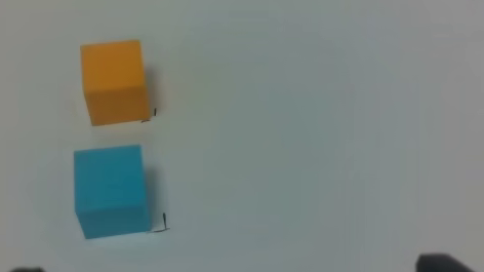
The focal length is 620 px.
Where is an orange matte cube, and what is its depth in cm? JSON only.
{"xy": [115, 88], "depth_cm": 40.2}
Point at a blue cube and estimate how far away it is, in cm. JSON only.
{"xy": [111, 186], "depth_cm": 36.1}
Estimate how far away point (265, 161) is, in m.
0.417
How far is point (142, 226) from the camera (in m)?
0.380
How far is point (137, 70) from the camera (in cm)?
40.9
